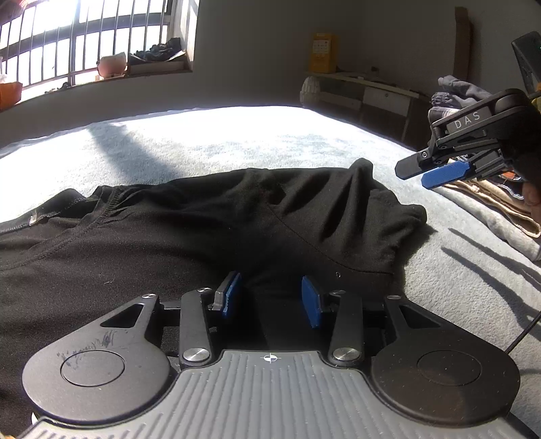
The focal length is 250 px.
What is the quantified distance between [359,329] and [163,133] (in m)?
0.49

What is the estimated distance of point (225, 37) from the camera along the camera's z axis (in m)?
1.12

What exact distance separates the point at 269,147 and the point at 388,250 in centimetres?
27.7

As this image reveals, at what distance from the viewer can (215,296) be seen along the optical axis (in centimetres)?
10.6

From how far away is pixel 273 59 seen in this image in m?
1.29

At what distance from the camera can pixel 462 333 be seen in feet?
0.20

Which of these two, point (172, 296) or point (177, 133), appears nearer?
point (172, 296)

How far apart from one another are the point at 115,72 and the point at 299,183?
1657 mm

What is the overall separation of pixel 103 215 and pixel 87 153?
10.10 inches

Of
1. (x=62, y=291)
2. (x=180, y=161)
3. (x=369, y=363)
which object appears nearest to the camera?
(x=369, y=363)

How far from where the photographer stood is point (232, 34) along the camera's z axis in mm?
1130

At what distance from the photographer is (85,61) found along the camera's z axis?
3.962 feet

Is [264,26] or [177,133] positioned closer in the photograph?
[177,133]

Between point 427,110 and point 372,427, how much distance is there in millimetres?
1338

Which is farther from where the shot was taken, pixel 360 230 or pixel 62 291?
pixel 360 230

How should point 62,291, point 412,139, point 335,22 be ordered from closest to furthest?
point 62,291 → point 412,139 → point 335,22

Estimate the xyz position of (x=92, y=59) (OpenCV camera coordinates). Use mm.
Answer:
(-1342, -1219, 1234)

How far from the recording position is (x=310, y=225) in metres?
0.21

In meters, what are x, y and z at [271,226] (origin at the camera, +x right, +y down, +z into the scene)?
(-0.001, 0.003, 0.202)

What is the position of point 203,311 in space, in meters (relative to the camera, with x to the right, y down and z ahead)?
(-0.026, 0.034, 0.089)

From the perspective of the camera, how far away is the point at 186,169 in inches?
11.95

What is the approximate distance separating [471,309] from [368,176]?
180 mm

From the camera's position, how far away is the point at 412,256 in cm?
19.5
